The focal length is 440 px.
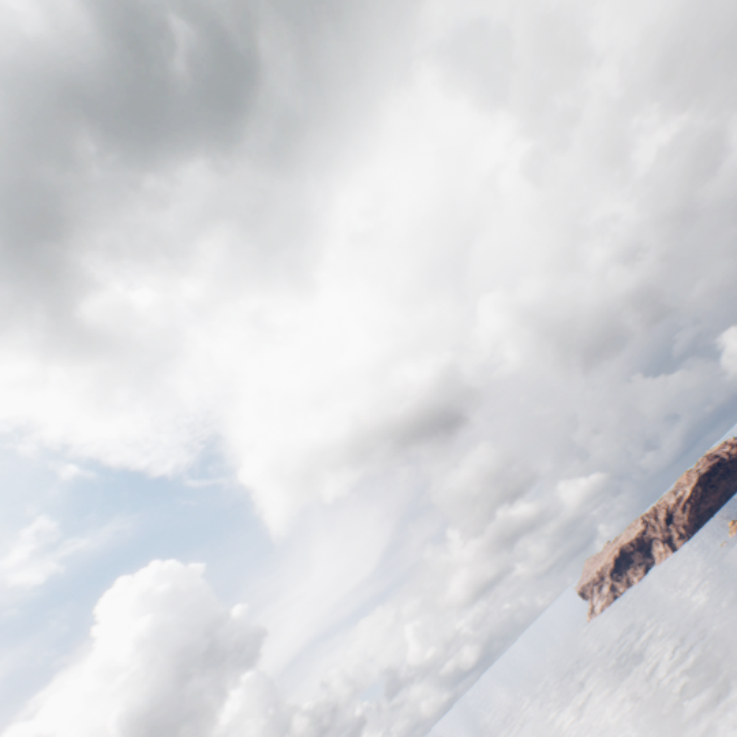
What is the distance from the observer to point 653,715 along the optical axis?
71.2m

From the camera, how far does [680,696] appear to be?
69.0 metres

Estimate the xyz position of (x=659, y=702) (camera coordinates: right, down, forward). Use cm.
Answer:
(5147, 5918, 7321)

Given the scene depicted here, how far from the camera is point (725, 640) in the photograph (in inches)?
2835

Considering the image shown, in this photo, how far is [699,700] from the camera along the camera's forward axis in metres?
63.4

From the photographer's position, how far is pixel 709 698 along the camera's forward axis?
203 feet

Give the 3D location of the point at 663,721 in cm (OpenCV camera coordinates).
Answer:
(4774, 5720, 6681)

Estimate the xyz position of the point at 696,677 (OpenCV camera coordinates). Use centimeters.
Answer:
(5513, 5218, 6972)

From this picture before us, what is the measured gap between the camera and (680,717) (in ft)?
210

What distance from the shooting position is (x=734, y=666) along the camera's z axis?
207ft

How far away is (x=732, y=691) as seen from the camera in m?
58.6

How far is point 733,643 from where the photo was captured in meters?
69.1
